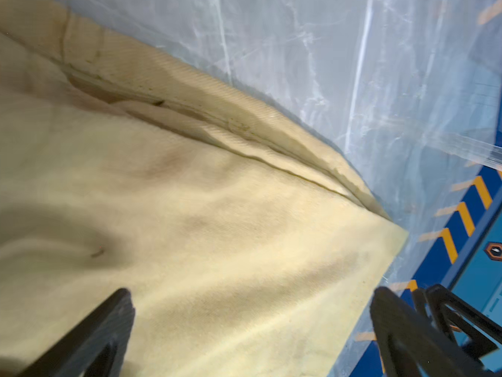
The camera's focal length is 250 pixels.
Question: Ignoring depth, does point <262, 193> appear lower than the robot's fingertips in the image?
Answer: No.

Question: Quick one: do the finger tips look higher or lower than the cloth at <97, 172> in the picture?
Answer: In the picture, the finger tips appear lower than the cloth at <97, 172>.

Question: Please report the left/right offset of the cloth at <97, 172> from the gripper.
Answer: Probably 6.8 centimetres to the left.

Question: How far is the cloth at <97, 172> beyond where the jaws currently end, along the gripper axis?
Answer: Estimated 3.2 centimetres.

